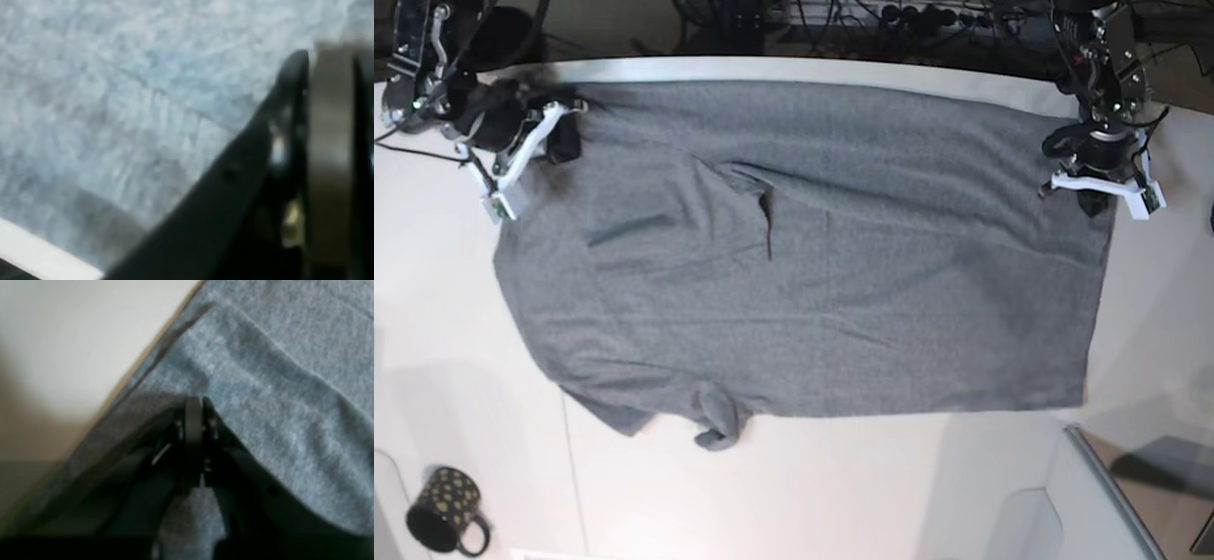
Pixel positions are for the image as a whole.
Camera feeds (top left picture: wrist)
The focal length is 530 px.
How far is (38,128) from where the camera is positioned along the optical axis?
146mm

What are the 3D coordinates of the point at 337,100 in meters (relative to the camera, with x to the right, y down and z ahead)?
(0.025, -0.007, 0.086)

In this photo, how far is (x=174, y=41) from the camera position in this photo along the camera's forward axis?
0.118 meters

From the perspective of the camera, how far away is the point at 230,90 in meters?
0.114

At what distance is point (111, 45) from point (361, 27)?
0.058m

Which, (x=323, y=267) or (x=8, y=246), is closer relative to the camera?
(x=323, y=267)

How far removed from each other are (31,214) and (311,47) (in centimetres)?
9.2

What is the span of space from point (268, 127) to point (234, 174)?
11 mm

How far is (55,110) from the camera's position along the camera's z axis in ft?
0.463

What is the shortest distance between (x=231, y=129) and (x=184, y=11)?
2.7 cm

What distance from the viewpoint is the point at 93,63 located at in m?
0.132

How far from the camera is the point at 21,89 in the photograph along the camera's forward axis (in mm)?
145

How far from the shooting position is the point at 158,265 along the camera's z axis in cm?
6.9

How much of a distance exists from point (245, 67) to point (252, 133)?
0.93 inches

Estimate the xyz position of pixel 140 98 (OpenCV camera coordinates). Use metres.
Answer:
(-0.009, -0.009, 0.128)

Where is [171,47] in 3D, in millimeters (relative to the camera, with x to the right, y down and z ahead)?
(-3, -20, 119)

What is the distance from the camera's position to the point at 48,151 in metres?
0.146

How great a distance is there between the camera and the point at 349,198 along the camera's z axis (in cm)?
8.3
